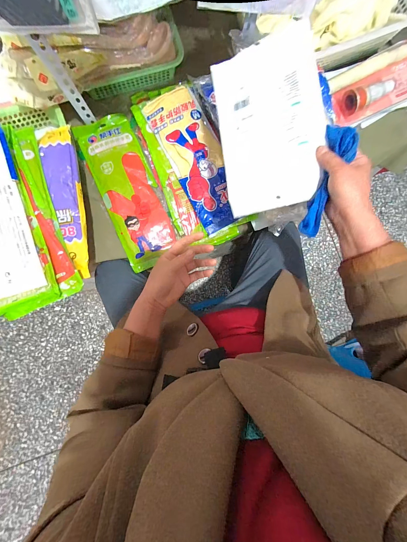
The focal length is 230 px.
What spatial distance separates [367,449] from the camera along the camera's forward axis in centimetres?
17.2

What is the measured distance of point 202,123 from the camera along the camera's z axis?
589 mm

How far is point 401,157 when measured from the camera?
0.696 m

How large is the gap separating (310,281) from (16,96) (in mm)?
1227

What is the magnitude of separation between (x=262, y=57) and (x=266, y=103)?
0.081 meters

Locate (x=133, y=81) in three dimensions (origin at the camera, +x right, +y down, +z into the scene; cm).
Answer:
(-19.8, -53.7, 62.0)

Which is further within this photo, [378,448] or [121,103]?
[121,103]

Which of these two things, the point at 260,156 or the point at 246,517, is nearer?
the point at 246,517

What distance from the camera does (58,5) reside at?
1.055 feet

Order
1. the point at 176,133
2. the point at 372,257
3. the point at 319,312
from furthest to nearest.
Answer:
1. the point at 319,312
2. the point at 176,133
3. the point at 372,257

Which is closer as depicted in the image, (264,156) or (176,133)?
(264,156)

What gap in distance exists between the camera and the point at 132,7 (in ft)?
1.091

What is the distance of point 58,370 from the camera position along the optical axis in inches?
40.61

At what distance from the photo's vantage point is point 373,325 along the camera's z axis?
0.324 metres

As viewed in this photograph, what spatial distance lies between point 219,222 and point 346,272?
33.8 centimetres

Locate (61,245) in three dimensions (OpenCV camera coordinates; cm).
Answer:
(-31.9, -5.8, 49.7)

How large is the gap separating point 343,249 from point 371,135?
1.938 feet

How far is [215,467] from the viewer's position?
0.549 feet

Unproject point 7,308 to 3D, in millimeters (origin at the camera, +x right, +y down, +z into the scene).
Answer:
(-391, 73, 446)

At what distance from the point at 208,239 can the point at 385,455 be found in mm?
513

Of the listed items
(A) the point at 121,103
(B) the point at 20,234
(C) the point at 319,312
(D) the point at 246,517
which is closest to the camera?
(D) the point at 246,517

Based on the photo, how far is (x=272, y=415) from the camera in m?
0.191

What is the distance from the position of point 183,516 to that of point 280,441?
8.2 centimetres
